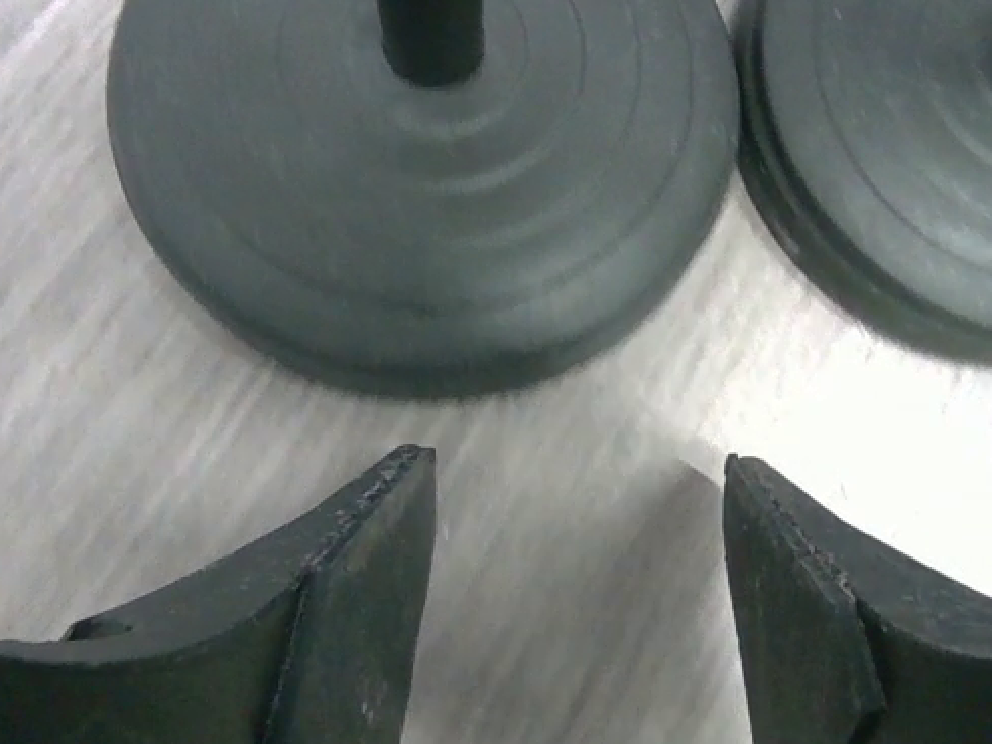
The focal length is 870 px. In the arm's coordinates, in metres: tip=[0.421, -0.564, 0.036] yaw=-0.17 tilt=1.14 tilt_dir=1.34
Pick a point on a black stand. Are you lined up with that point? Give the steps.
Black stand: pixel (428, 101)
Spot straight below the gripper: (572, 477)
Error right in the image ≈ -0.026 m
Error up in the image ≈ 0.059 m
Image right, in the arm's axes = (cos(yaw), sin(yaw)) = (cos(-0.17), sin(-0.17)) = (0.986, -0.169)
Image up, in the arm's axes = (-sin(yaw), cos(yaw)) = (0.169, 0.986)
Move = error right · image right + error up · image up = -0.026 · (0.986, -0.169) + 0.059 · (0.169, 0.986) = (-0.016, 0.063) m
New position = tip + move = (0.421, -0.564) + (-0.016, 0.063) = (0.405, -0.501) m
Distance to move = √((-0.016)² + 0.063²) = 0.065 m
Lined up (within 0.02 m)? 0.065 ≥ 0.02, so no
